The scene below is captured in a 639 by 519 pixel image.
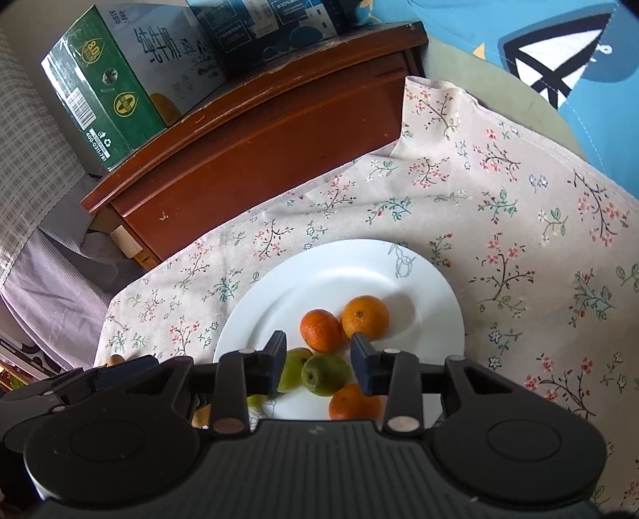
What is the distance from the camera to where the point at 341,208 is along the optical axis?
32.8 centimetres

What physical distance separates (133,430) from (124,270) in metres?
0.642

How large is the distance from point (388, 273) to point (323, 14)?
43.7 centimetres

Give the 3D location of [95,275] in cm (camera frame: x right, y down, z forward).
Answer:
(-46.1, 1.4, 50.2)

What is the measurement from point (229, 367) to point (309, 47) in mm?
440

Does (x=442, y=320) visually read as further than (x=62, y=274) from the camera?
No

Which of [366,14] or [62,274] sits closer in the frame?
[366,14]

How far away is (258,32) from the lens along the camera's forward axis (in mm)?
401

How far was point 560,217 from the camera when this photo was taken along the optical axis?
0.560 feet

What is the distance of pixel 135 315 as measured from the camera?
378 mm

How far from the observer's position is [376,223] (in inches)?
11.63

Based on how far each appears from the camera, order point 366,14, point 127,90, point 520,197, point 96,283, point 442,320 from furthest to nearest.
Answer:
point 96,283, point 366,14, point 127,90, point 520,197, point 442,320

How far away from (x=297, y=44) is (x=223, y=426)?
55.0cm

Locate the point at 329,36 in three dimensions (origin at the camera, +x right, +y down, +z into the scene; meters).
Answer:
(0.023, -0.386, 0.386)

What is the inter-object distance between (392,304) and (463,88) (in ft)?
0.762

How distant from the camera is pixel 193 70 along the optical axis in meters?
0.364

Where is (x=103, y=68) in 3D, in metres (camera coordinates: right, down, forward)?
(-0.236, -0.223, 0.210)

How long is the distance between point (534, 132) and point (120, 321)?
542mm

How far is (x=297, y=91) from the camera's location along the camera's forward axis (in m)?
0.291

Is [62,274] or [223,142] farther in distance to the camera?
[62,274]

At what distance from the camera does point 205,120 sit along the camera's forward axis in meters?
0.283

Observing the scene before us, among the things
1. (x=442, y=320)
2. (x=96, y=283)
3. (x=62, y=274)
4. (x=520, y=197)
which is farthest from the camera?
(x=96, y=283)

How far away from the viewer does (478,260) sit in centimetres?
22.3
